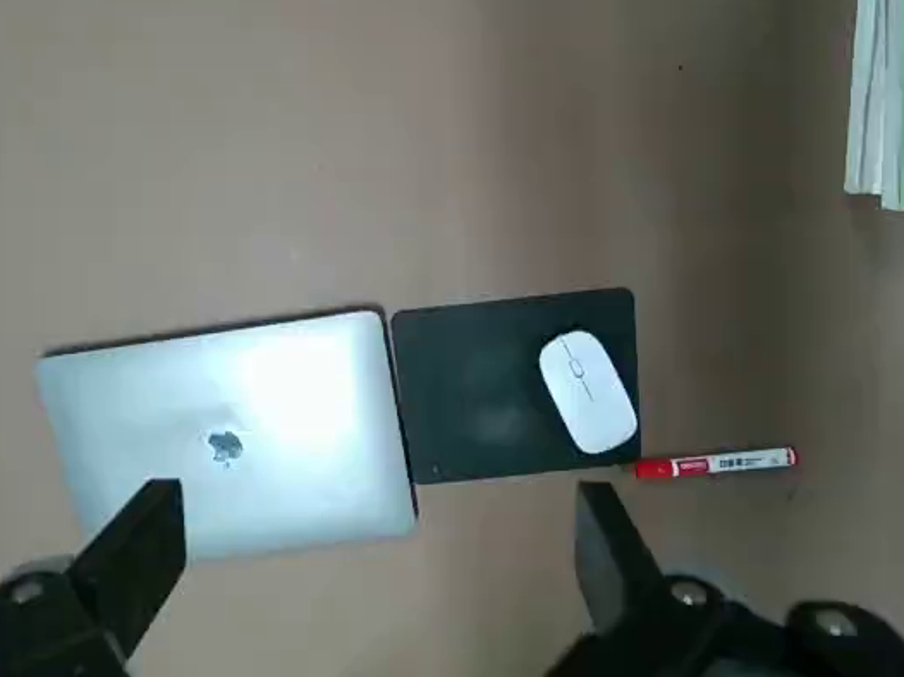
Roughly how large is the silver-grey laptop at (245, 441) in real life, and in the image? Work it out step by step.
Physical size ≈ 30.2 cm
Edges: (65, 468), (397, 420)
Size in the image = √((397 − 65)² + (468 − 420)²) = 335 px
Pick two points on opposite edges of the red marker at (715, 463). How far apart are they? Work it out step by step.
Physical size ≈ 14.4 cm
Edges: (634, 471), (795, 456)
Size in the image = √((795 − 634)² + (471 − 456)²) = 162 px
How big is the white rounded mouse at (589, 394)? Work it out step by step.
Physical size ≈ 11.1 cm
Edges: (560, 335), (615, 446)
Size in the image = √((615 − 560)² + (446 − 335)²) = 124 px
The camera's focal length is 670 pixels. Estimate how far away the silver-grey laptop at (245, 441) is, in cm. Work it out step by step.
Distance = focal length × physical size ÷ size in the image = 670 × 30.2 ÷ 335 = 60.4 cm
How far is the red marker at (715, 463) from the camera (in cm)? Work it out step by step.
Distance = focal length × physical size ÷ size in the image = 670 × 14.4 ÷ 162 = 59.6 cm
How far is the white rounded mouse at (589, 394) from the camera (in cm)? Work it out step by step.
Distance = focal length × physical size ÷ size in the image = 670 × 11.1 ÷ 124 = 60.0 cm
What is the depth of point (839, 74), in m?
0.532
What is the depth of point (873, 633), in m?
0.087
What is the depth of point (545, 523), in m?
0.609
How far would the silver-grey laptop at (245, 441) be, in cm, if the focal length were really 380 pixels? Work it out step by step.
Distance = focal length × physical size ÷ size in the image = 380 × 30.2 ÷ 335 = 34.3 cm
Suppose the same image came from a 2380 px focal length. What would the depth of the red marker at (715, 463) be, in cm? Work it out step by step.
Distance = focal length × physical size ÷ size in the image = 2380 × 14.4 ÷ 162 = 211.6 cm
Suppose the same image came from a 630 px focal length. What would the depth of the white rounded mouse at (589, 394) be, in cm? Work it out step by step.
Distance = focal length × physical size ÷ size in the image = 630 × 11.1 ÷ 124 = 56.4 cm
